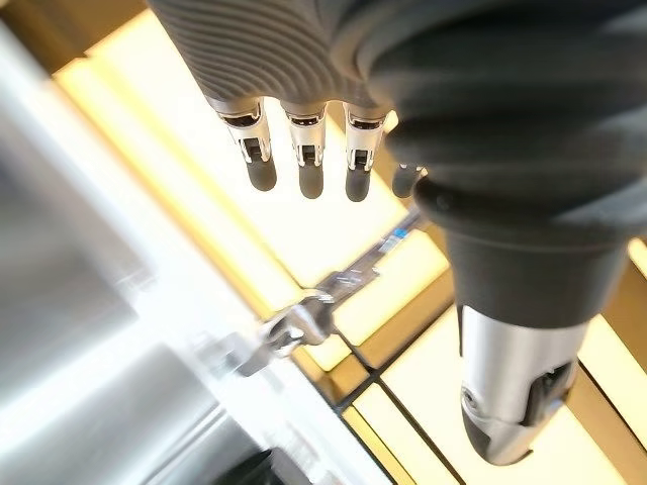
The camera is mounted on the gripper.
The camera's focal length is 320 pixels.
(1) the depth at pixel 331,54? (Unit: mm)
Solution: 64 mm.
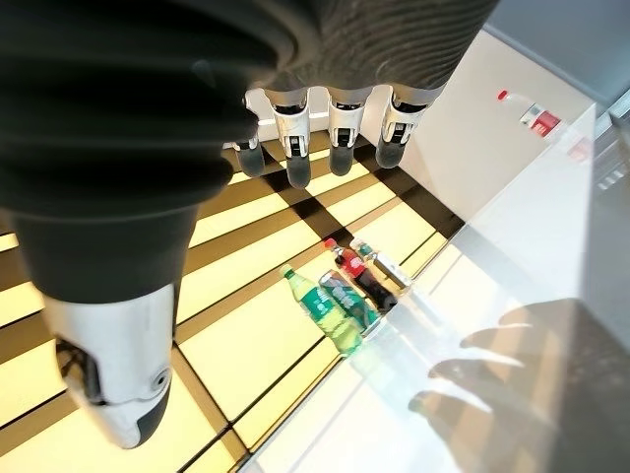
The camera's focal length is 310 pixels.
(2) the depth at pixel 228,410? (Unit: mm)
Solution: 584 mm.
